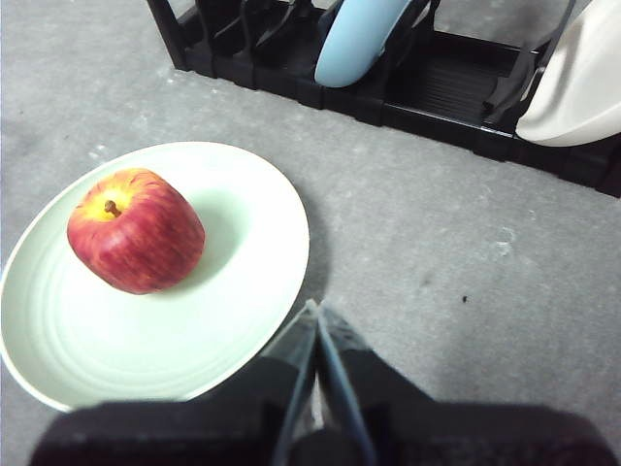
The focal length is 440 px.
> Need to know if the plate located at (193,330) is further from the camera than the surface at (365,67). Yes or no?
No
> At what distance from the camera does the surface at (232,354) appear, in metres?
About 0.248 metres
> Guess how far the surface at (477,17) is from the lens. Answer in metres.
About 0.431 metres
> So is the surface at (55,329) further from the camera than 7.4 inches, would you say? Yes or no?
Yes
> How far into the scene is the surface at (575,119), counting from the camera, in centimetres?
About 24.5 centimetres
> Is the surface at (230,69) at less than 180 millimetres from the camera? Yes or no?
No
